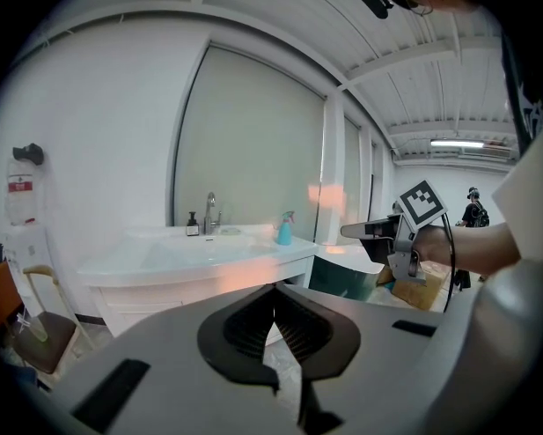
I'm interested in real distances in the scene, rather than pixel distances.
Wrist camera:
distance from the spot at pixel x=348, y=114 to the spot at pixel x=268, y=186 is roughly 199.6 centimetres
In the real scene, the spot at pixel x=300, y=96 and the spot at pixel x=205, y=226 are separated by 178.3 centimetres, point to point.
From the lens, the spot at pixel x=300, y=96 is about 126.3 centimetres away.
